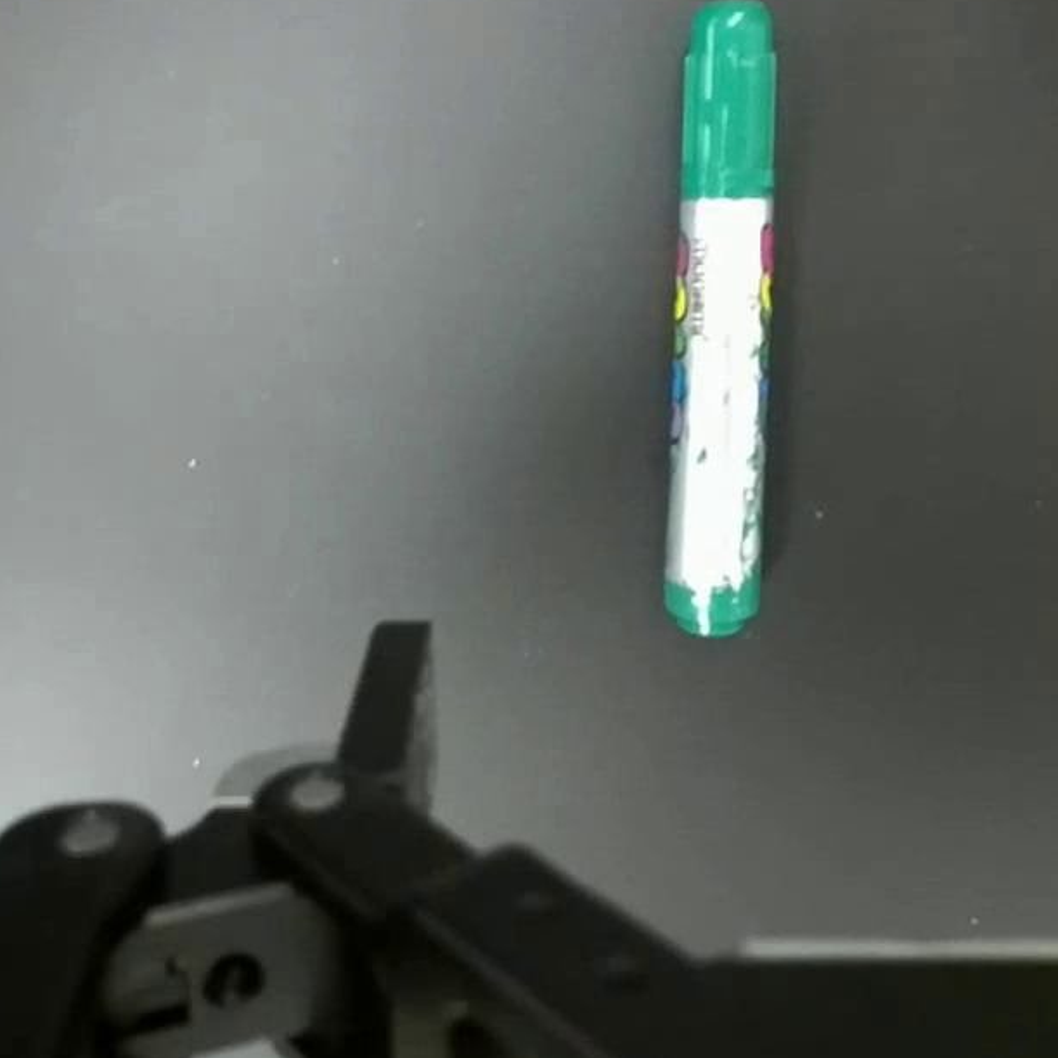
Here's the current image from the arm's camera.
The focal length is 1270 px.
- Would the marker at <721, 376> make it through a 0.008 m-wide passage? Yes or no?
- no
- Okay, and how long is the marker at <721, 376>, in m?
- about 0.119 m
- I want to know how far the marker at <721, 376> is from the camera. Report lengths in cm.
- about 24.0 cm
